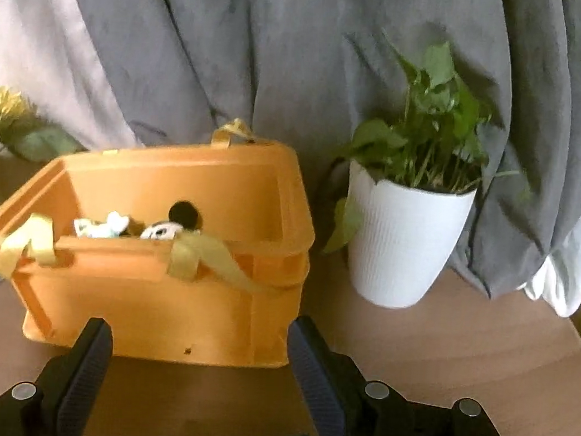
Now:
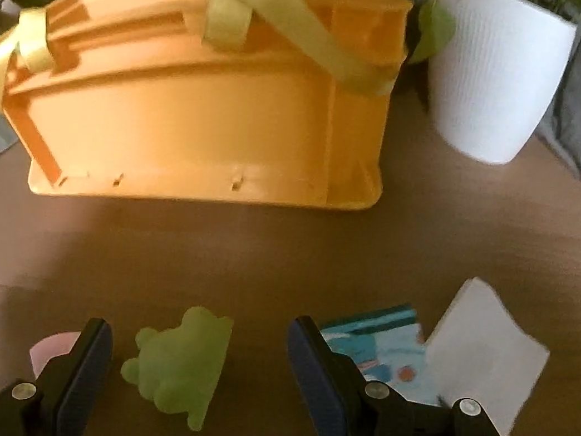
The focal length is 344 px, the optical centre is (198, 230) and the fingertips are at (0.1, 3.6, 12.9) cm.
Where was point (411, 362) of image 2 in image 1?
out of view
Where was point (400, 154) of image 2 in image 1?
[321, 312]
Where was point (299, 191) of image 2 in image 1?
[233, 356]
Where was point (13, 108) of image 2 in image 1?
[18, 278]
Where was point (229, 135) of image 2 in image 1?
[182, 322]
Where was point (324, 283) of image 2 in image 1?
[250, 420]
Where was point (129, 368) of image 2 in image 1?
out of view
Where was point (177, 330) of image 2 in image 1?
out of view
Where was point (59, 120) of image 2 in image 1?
[54, 292]
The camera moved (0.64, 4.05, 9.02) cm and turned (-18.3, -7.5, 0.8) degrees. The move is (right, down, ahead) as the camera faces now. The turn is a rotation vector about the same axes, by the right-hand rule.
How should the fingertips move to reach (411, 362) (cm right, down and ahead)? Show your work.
In image 1: out of view, so can't triangulate
Depth ≈ 12.8 cm
Right of the camera ≈ 9.8 cm
Down from the camera ≈ 6.1 cm
Offset = (right, down, depth) − fingertips = (9.8, 6.1, 12.8) − (0.1, 3.6, 12.9) = (9.7, 2.5, -0.1) cm
Between the fingers? no
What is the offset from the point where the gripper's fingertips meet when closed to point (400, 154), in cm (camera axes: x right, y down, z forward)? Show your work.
In image 1: (321, 312)
Lens distortion: too large to triangulate
Depth ≈ 24.2 cm
Right of the camera ≈ 16.6 cm
Down from the camera ≈ -6.3 cm
Offset = (right, down, depth) − fingertips = (16.6, -6.3, 24.2) − (0.1, 3.6, 12.9) = (16.5, -9.9, 11.3) cm
Between the fingers? no
